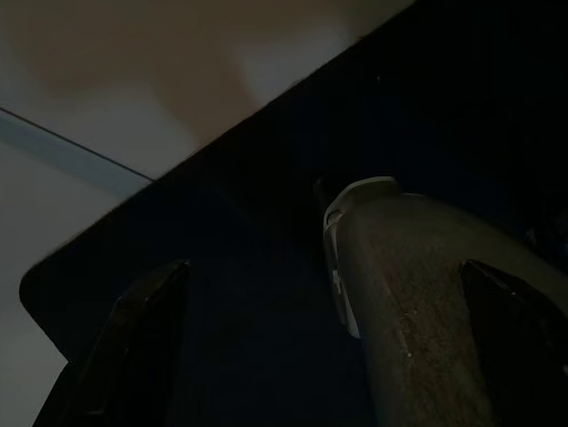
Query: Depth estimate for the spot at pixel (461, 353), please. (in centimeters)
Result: around 10.6 cm
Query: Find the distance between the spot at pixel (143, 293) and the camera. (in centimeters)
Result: around 8.8 cm
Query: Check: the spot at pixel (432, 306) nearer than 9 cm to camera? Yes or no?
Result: no
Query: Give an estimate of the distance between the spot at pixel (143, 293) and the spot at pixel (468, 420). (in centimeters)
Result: around 7.4 cm
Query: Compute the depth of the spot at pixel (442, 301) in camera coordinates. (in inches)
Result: around 4.7 in
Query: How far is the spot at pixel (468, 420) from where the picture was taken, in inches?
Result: around 3.7 in
